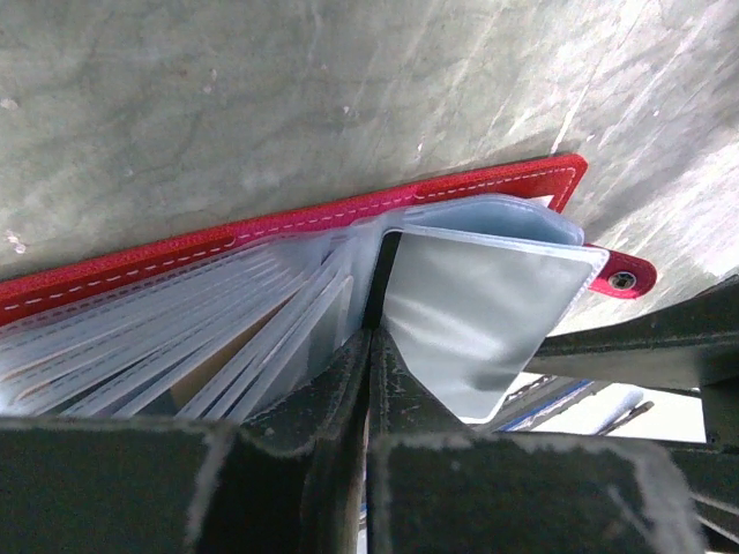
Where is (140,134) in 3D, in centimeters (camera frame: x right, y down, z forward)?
(-3.4, -2.1, 7.6)

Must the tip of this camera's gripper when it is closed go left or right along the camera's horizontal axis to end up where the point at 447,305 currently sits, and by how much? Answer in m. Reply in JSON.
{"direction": "right", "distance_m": 0.022}

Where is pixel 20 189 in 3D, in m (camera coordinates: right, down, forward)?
(-0.050, -0.013, 0.073)

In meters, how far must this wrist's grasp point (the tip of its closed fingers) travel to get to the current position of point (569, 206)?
0.082

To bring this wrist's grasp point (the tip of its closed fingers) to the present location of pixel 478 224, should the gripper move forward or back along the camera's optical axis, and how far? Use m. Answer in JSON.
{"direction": "back", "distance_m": 0.020}

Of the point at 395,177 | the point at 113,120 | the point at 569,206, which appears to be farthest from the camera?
the point at 569,206

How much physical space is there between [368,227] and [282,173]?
28 mm

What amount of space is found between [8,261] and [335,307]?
6.1 centimetres

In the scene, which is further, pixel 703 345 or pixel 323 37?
pixel 703 345

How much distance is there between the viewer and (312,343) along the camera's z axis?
110 millimetres

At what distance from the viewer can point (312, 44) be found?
80 millimetres

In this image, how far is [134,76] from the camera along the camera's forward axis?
7.0 cm

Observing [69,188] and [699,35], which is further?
[699,35]

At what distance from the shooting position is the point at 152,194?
85 mm

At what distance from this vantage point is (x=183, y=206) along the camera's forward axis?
9.0 centimetres

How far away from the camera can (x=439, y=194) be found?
122 millimetres

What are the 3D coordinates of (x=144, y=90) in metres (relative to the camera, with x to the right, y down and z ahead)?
(-0.032, -0.027, 0.072)

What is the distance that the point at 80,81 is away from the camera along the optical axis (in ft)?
0.220

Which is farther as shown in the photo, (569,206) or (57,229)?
(569,206)

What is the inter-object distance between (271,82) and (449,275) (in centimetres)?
7.1

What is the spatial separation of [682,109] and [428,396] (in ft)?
0.450

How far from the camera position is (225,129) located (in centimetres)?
8.3

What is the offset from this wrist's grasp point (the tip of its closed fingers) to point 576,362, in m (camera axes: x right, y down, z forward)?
(0.064, 0.008, 0.003)

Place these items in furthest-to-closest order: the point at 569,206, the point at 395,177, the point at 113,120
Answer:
the point at 569,206 → the point at 395,177 → the point at 113,120

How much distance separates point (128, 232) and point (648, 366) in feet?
0.481

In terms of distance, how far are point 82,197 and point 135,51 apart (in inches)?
0.99

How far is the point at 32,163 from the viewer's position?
0.072 meters
